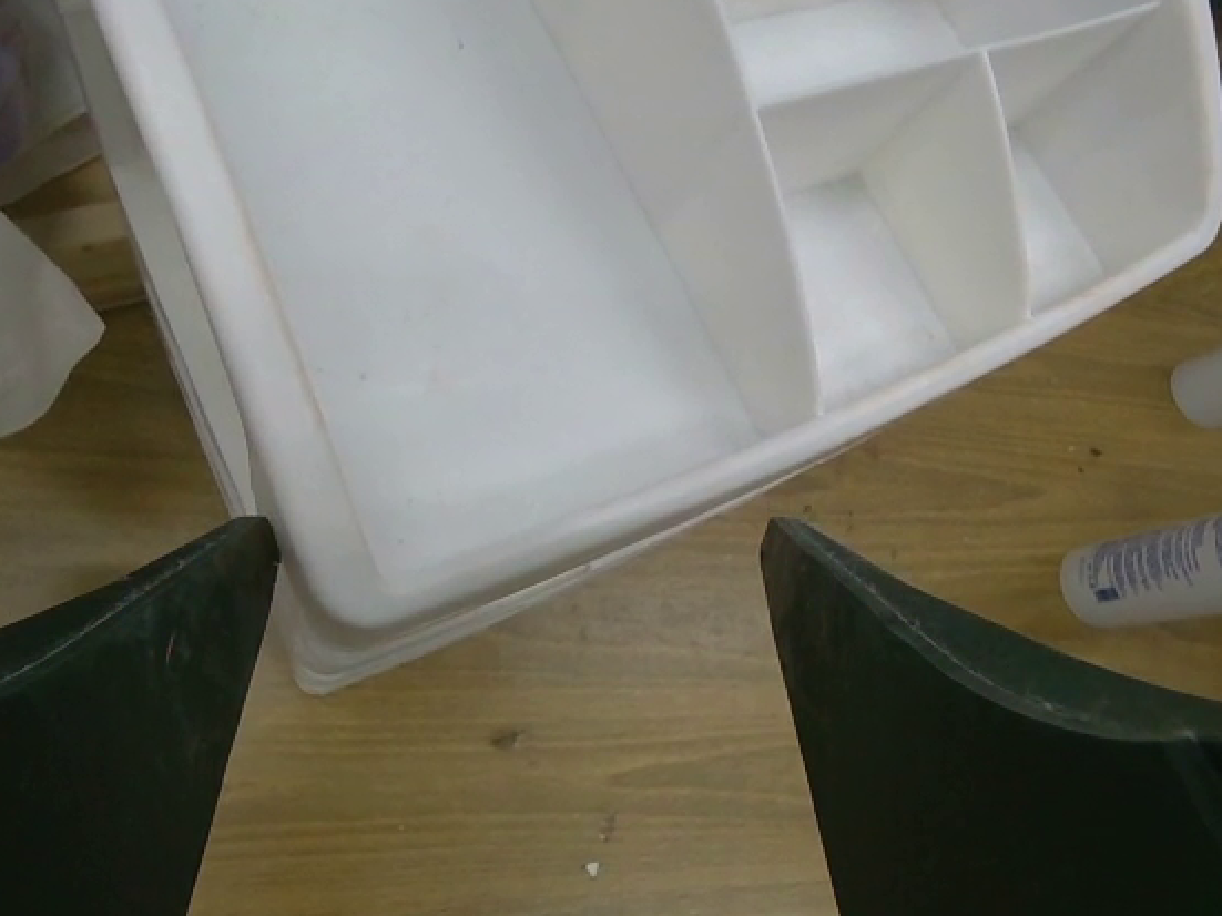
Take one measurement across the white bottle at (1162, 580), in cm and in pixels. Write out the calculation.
Real size ≈ 4.2 cm
Endpoints: (1157, 531), (1167, 619)
Size in the image = √((1167 − 1157)² + (619 − 531)²) = 89 px
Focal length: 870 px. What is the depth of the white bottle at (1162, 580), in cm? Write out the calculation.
Distance from the camera = focal length × real size ÷ size in the image = 870 × 4.2 ÷ 89 = 41.1 cm
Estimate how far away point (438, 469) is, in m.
0.171
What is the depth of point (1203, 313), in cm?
54.7
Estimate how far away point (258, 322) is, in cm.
12.0
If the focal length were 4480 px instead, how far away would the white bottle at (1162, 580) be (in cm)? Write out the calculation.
Distance from the camera = focal length × real size ÷ size in the image = 4480 × 4.2 ÷ 89 = 211.4 cm
